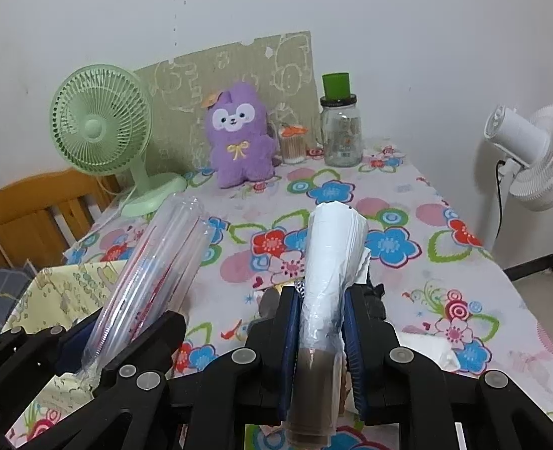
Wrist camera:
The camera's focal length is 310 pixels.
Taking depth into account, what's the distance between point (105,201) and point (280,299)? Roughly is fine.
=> 799 millimetres.
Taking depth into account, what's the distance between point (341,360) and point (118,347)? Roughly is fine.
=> 94 millimetres.
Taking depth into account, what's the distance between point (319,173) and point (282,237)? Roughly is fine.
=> 208 millimetres.
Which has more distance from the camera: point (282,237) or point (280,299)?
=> Point (282,237).
